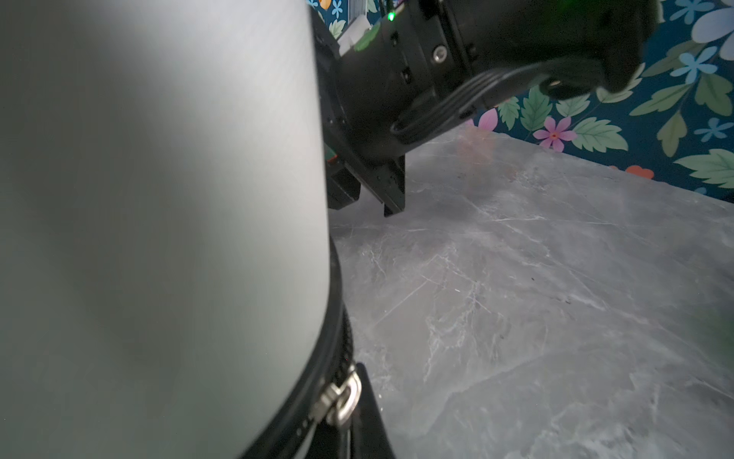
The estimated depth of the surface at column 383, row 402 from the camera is 15.7 cm.
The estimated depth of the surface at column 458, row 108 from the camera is 10.5 cm.
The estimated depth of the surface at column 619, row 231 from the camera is 27.8 cm.
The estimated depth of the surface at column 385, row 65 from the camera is 10.5 cm.
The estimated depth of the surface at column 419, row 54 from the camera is 9.7 cm.
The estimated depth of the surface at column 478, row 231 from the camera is 27.4 cm.
